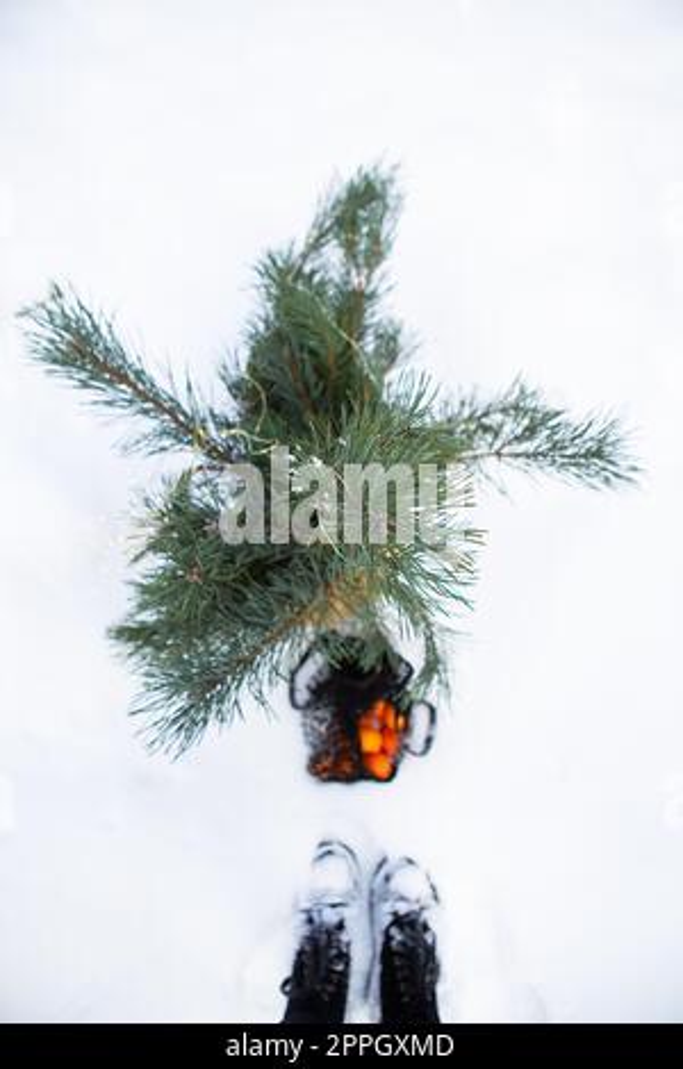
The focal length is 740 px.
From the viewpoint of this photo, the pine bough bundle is 117.5 cm away.
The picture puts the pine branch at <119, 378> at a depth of 110.4 cm.
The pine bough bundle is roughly 82.2 cm across.
